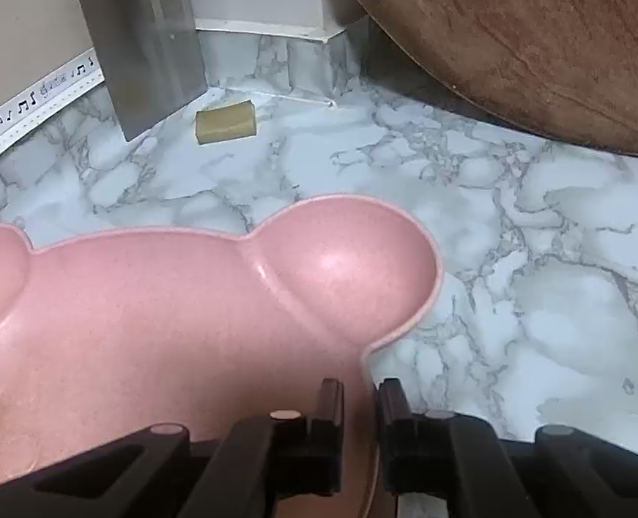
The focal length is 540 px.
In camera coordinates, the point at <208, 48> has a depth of 0.43 m.
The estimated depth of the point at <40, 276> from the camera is 0.21 m.
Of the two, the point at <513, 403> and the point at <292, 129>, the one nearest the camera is the point at <513, 403>.
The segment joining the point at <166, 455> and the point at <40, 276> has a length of 0.16 m.
